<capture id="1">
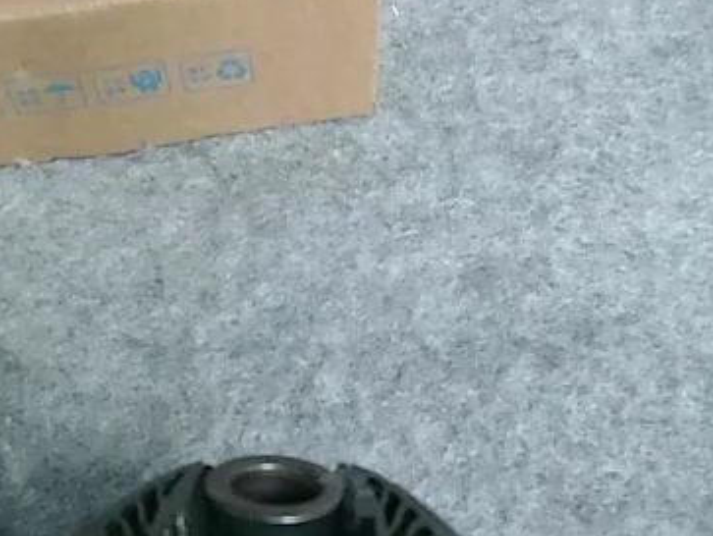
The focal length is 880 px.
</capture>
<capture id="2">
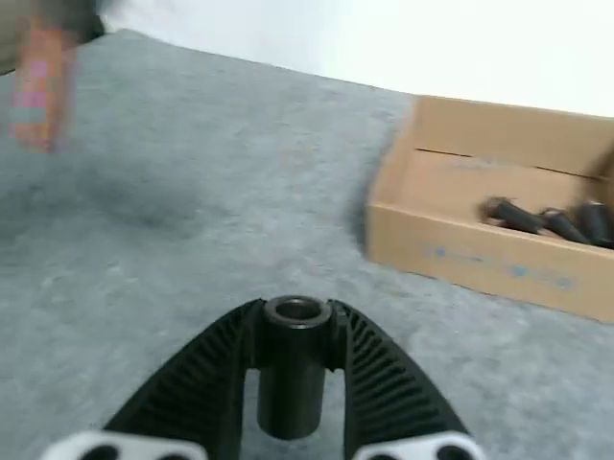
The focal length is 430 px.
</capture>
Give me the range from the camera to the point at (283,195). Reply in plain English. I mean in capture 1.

The camera is separated from the point at (283,195) by 23 cm.

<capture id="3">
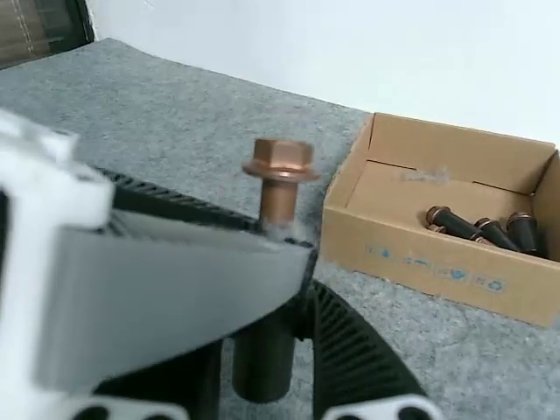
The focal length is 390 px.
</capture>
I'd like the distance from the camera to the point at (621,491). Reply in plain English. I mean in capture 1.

From where the picture was taken, the point at (621,491) is about 18 cm away.

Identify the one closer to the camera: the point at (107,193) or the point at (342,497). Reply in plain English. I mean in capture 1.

Of the point at (107,193) and the point at (342,497), the lower depth value goes to the point at (342,497).

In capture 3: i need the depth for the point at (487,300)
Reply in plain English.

The distance from the camera to the point at (487,300) is 24 cm.

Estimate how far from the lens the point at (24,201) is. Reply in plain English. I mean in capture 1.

Looking through the camera, the point at (24,201) is about 23 cm away.

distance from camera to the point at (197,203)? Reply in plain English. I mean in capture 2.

The point at (197,203) is at a depth of 34 cm.

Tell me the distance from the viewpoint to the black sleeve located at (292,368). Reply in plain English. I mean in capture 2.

The z-distance from the camera to the black sleeve located at (292,368) is 11 cm.

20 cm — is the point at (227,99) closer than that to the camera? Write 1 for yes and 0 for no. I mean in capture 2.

0

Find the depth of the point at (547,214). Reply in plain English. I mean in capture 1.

The camera is separated from the point at (547,214) by 23 cm.

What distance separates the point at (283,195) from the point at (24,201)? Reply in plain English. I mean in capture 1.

Measured point to point, the point at (283,195) and the point at (24,201) are 7 cm apart.

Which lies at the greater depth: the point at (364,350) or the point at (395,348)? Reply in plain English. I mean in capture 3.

Of the point at (364,350) and the point at (395,348), the camera is farther from the point at (395,348).

